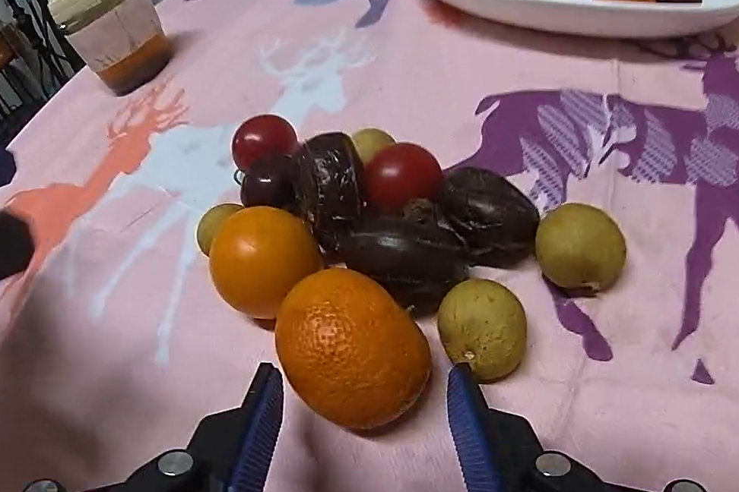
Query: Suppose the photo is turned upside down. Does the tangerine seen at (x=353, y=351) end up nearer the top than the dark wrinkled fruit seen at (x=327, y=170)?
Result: yes
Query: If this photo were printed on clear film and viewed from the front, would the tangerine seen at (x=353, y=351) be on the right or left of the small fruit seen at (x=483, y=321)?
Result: left
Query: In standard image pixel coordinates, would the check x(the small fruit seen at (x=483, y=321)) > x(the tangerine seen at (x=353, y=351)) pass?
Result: yes
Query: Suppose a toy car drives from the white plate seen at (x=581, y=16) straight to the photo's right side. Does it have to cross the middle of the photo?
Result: no
